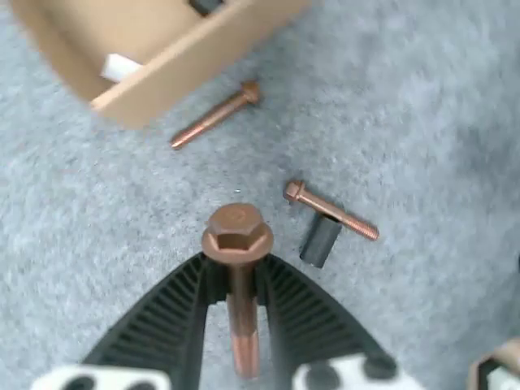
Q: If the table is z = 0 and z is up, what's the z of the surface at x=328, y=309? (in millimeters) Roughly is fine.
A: approximately 181 mm
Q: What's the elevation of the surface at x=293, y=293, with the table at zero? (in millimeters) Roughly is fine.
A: approximately 174 mm
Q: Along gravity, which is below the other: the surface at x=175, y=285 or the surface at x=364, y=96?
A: the surface at x=364, y=96
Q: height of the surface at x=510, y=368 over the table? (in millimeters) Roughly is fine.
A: approximately 109 mm
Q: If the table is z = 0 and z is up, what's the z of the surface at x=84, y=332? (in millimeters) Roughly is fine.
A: approximately 0 mm
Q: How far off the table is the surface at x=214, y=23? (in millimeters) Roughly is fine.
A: approximately 68 mm
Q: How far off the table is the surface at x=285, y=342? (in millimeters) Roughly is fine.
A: approximately 188 mm
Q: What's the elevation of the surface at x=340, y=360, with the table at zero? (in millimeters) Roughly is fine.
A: approximately 196 mm
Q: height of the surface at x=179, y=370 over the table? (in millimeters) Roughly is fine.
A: approximately 196 mm
